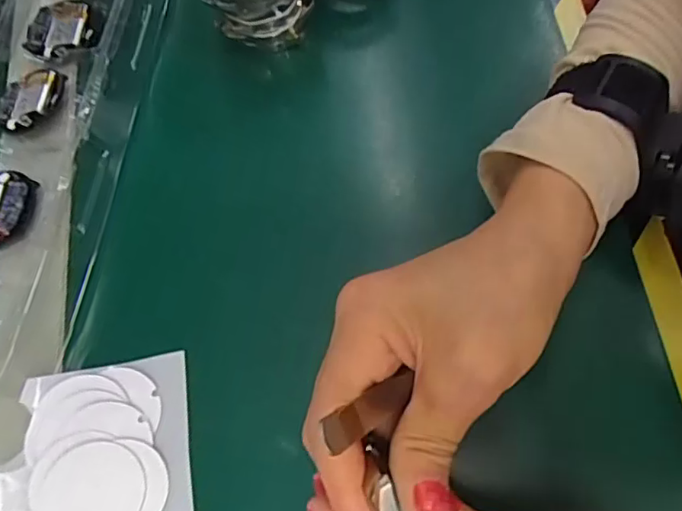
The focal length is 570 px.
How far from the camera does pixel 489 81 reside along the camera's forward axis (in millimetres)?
449

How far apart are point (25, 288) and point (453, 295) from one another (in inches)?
9.00

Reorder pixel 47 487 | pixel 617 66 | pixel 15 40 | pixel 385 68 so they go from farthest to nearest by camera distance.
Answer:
pixel 385 68 > pixel 15 40 > pixel 47 487 > pixel 617 66

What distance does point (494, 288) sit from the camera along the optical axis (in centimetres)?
17.8

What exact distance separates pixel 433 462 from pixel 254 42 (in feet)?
0.829

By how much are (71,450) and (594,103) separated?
26.9 centimetres

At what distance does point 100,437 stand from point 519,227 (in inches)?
8.10

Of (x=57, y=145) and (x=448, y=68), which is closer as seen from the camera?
(x=57, y=145)

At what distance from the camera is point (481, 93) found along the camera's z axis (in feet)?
1.508

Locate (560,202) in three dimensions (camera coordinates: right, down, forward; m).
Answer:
(0.081, -0.020, 0.199)

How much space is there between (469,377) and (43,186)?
0.834 feet

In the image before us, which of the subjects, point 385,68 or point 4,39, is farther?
point 385,68

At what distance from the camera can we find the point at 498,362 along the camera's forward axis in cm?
17.1

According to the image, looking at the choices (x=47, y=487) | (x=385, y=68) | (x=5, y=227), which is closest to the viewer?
(x=47, y=487)

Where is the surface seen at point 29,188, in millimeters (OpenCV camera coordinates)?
(-159, -36, 317)

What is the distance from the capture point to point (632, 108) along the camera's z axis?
0.707ft

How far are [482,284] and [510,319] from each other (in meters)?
0.014

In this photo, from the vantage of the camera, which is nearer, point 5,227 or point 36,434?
point 36,434

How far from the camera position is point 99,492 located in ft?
0.872

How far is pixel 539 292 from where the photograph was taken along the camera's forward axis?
179mm

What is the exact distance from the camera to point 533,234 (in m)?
0.190

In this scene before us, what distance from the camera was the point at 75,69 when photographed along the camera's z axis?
1.106ft

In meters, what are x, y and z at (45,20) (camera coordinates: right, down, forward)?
(-0.172, -0.140, 0.352)
